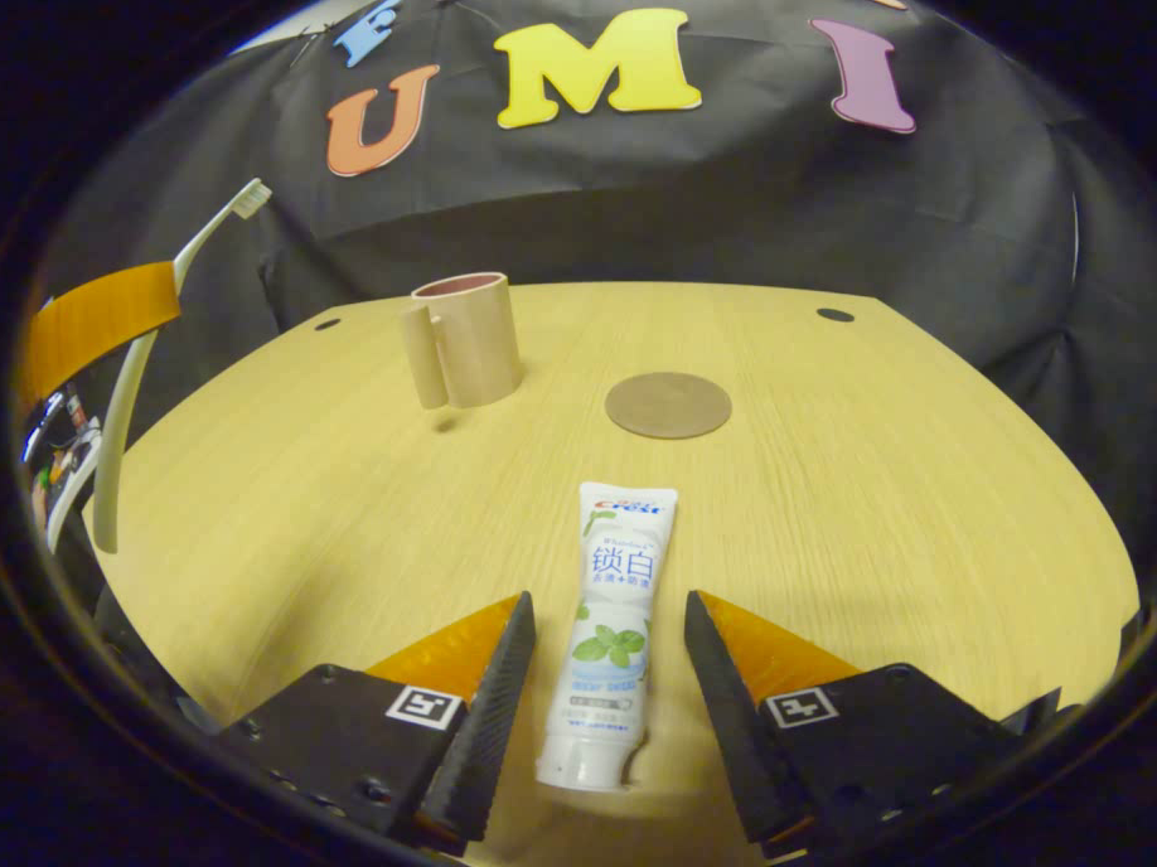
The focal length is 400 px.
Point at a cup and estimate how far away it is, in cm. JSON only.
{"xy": [469, 338], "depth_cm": 26.8}
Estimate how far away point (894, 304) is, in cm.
53.6
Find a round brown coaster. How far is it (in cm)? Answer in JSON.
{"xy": [668, 405], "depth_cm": 29.0}
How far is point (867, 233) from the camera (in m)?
0.480
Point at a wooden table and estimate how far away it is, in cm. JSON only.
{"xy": [877, 489], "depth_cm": 20.2}
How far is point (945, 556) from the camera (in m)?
0.153
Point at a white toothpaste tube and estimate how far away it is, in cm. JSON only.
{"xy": [614, 616], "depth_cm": 13.4}
